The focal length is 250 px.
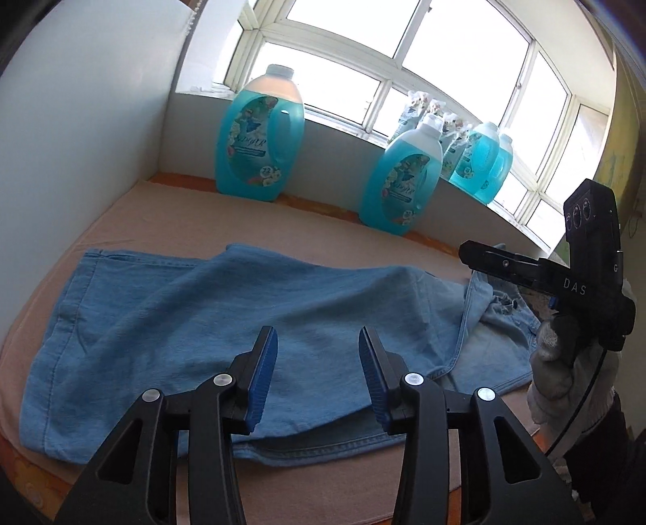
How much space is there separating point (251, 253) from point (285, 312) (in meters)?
0.08

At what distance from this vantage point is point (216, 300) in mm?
232

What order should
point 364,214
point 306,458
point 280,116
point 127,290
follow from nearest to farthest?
point 306,458, point 127,290, point 280,116, point 364,214

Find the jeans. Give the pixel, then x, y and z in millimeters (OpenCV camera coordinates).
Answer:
(226, 323), at (-89, 52, 218)

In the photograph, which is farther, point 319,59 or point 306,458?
point 319,59

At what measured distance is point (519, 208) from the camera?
1615mm

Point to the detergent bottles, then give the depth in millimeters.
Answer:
(258,137), 386 millimeters

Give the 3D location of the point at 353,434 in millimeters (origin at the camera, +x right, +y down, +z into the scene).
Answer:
(28, 149, 186)

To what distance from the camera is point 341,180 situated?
0.54 m

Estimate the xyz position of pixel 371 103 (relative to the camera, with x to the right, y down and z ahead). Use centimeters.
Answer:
(25.4, -82.7, 104.6)

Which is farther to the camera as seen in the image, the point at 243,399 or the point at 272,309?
the point at 272,309

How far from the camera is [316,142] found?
481 mm

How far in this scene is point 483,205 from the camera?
0.63 metres

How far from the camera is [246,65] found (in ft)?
2.72

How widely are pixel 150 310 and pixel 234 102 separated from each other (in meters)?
0.37

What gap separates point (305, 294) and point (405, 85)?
123.5 centimetres

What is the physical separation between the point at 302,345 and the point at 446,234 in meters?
0.64

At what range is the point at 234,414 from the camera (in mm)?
64

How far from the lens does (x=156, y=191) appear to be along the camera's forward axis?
37.9cm
